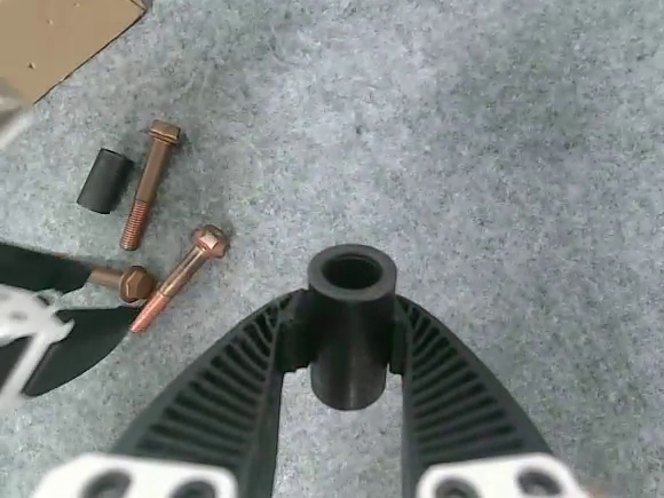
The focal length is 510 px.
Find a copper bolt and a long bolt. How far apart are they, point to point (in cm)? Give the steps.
Copper bolt: at (166, 134), depth ~ 28.3 cm
Long bolt: at (133, 283), depth ~ 27.8 cm
Offset across the image ~ 8.2 cm
Depth offset = 28.3 - 27.8 = 0.5 cm
Distance = sqrt(offset across the image**2 + depth offset**2) = sqrt(8.2**2 + 0.5**2) = 8.2 cm
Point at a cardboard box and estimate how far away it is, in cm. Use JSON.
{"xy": [70, 0], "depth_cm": 26.5}
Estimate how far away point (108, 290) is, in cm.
29.6
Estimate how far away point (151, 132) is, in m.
0.282
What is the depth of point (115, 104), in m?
0.305
